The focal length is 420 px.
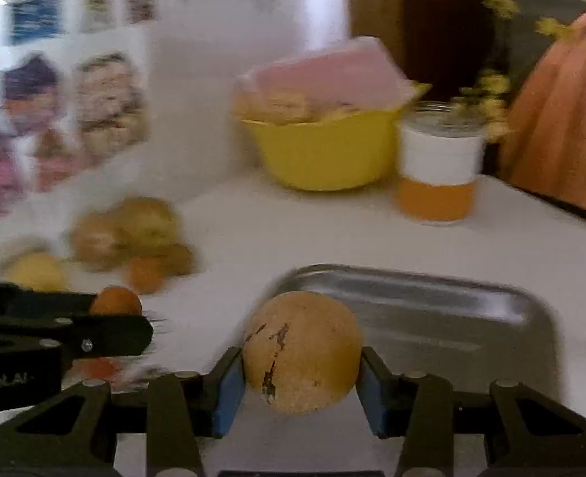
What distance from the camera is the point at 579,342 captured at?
9.78 inches

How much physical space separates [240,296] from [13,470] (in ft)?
0.911

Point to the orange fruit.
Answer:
(117, 301)

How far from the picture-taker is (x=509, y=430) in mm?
64

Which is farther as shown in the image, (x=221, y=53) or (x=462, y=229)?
(x=221, y=53)

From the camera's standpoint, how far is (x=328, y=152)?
0.409 metres

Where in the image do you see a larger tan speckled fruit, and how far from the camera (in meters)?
(303, 358), 0.117 meters

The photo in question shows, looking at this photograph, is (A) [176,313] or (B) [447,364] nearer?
(B) [447,364]

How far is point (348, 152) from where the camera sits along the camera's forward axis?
0.408 meters

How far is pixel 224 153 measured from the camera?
0.508m

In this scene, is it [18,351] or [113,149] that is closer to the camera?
[18,351]

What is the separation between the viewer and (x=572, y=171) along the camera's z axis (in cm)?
58.5

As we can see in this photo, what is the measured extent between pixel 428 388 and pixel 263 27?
0.512 metres

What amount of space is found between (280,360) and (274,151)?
0.339 metres

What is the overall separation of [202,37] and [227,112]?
9.9cm

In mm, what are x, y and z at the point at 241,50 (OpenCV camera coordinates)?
(-63, -230, 480)

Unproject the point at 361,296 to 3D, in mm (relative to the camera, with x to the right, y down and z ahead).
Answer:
(51, 44, 312)

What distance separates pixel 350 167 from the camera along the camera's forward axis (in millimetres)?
424

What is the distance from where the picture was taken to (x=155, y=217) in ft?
1.177
